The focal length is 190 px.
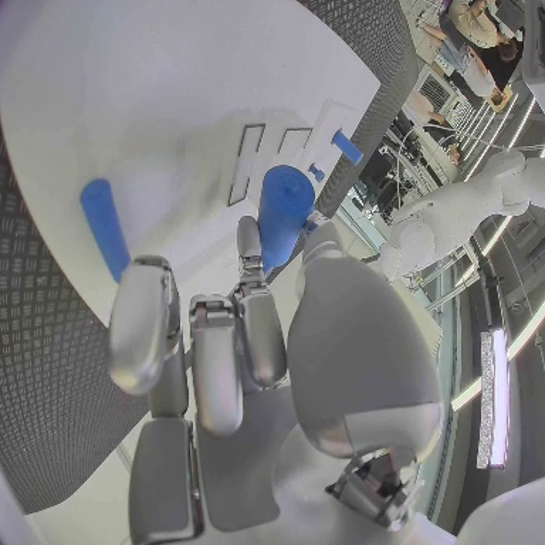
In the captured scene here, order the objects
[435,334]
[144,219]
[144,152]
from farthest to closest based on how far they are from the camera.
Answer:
1. [435,334]
2. [144,219]
3. [144,152]

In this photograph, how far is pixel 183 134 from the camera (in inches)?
3.41

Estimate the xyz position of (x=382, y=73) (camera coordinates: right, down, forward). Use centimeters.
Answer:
(15.9, -24.5, 19.7)

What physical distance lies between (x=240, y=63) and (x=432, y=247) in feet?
1.200

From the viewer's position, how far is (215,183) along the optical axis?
0.430ft

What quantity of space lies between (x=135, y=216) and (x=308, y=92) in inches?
5.89

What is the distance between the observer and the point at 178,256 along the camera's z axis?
0.150 m

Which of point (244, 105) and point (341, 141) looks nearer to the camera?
point (244, 105)

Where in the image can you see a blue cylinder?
(287, 199)

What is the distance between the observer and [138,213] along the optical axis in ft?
0.311

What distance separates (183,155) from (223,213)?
0.230 feet

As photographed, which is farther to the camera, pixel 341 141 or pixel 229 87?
pixel 341 141

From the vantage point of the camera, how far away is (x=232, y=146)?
112 mm

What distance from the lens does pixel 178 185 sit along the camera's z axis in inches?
4.18

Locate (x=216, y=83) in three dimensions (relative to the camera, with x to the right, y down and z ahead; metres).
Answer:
(-0.031, -0.078, 0.079)

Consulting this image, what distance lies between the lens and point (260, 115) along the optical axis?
114mm

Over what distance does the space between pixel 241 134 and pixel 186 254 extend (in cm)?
9.6

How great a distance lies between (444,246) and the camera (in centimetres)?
26.2
